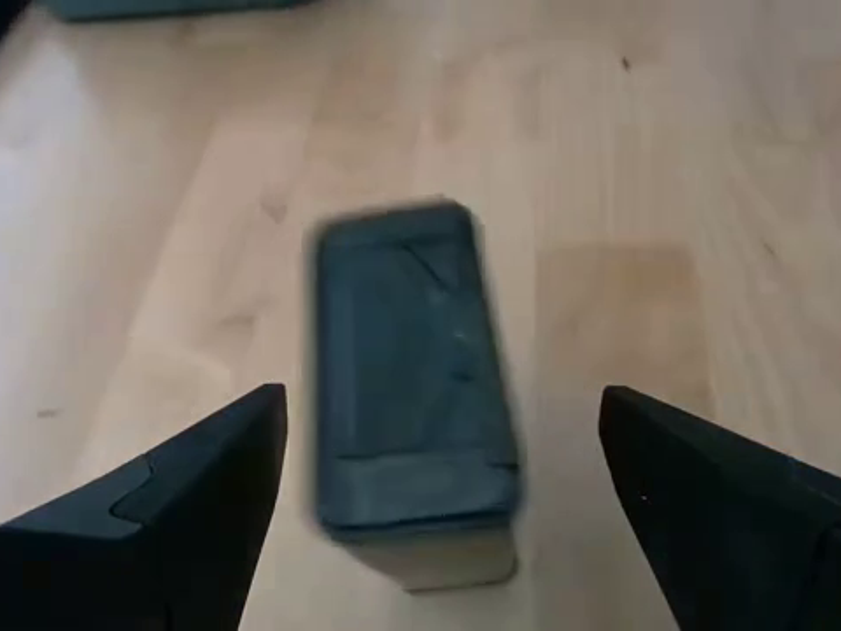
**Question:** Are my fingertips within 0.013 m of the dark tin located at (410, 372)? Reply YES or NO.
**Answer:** NO

